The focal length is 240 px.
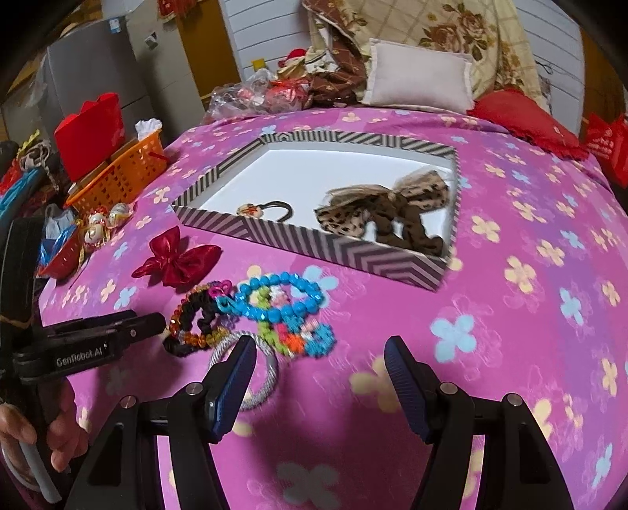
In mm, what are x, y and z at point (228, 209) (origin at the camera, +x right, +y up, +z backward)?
(-116, 92, -297)

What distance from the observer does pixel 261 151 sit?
39.0 cm

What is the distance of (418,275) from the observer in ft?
0.55

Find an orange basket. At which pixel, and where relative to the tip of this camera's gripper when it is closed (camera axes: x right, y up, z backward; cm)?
[126, 173], offset (-46.2, 29.4, -28.2)

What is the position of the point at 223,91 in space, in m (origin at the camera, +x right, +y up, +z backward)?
(-0.363, 0.735, -0.688)

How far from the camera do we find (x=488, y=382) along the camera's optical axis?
0.399ft

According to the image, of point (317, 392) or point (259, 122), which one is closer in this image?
point (317, 392)

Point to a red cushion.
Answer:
(522, 118)

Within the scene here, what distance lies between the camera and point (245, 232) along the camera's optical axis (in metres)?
0.23

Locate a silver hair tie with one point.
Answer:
(259, 377)

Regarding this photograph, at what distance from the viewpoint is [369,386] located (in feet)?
0.46

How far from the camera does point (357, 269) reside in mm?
201

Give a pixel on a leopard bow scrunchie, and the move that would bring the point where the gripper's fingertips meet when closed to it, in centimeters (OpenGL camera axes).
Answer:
(389, 208), offset (6.2, 9.8, -6.9)

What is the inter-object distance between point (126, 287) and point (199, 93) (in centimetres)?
145.9

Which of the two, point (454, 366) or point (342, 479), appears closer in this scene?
point (342, 479)

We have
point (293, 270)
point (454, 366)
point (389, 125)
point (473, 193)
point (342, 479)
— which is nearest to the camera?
point (342, 479)

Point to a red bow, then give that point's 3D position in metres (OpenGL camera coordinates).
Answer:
(177, 257), at (-0.151, 0.023, -0.232)

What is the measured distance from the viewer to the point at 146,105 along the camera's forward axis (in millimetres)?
867

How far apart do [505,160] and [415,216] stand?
0.32 meters

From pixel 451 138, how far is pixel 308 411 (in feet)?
1.65

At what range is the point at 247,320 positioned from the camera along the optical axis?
187mm

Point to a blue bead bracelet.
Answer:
(275,298)

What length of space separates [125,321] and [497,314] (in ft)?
0.94
